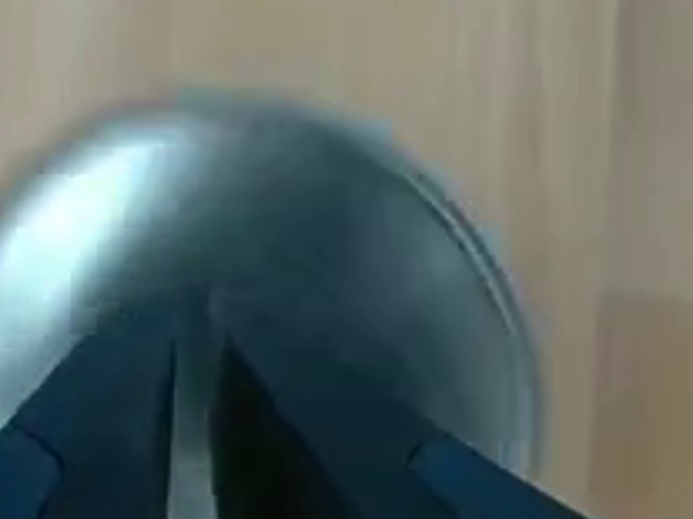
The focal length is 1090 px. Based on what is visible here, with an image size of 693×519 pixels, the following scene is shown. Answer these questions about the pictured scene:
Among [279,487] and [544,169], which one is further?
[544,169]

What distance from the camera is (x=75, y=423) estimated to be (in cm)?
7.3

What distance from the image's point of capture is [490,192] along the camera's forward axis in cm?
22.4

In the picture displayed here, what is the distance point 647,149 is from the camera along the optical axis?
265 mm

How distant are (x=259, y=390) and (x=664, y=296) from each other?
193 millimetres

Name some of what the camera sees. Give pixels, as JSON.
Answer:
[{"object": "can", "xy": [236, 309]}]

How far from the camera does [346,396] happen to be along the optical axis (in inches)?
3.28

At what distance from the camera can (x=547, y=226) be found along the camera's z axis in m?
0.223

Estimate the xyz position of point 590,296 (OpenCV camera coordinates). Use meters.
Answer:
(0.044, 0.006, 0.221)

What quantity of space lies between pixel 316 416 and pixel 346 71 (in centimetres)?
15.6

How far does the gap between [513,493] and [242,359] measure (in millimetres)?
26

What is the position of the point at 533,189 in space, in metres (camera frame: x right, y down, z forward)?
(0.034, -0.014, 0.223)

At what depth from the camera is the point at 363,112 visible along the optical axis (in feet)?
0.743

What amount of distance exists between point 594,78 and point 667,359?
71mm

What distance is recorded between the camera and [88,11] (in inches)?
9.17

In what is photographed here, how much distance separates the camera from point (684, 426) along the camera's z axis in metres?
0.261
